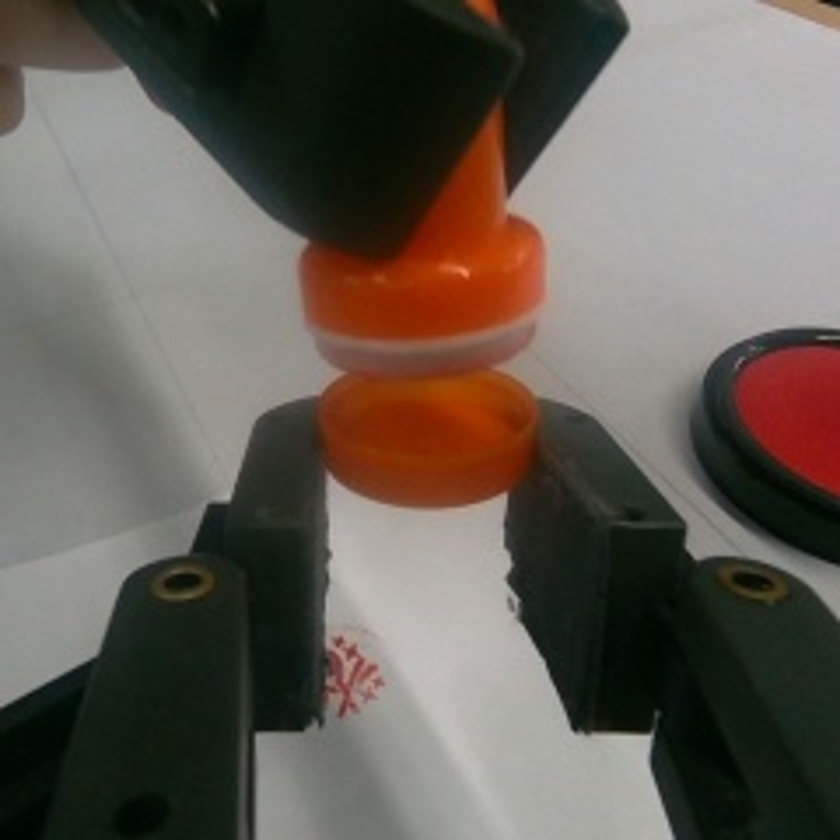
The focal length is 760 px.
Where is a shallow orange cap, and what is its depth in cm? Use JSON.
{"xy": [428, 439], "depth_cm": 7.3}
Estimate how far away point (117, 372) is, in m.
0.206
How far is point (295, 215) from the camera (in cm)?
6.3
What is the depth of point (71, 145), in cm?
30.0
